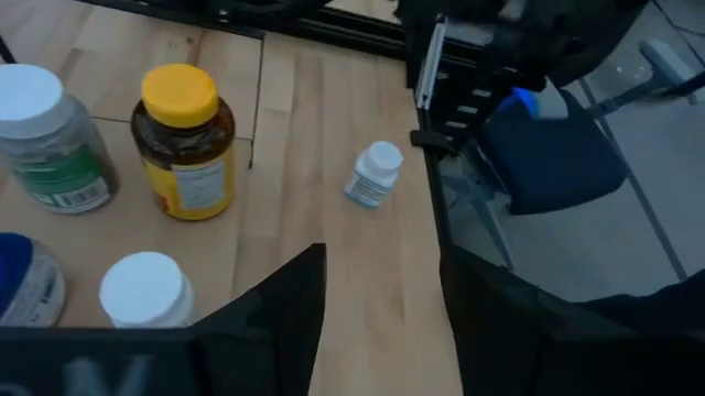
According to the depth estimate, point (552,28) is fifty-nine centimetres from the camera.
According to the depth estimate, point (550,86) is seventy-three centimetres from the camera.
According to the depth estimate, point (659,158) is two hundred nineteen centimetres from the camera.
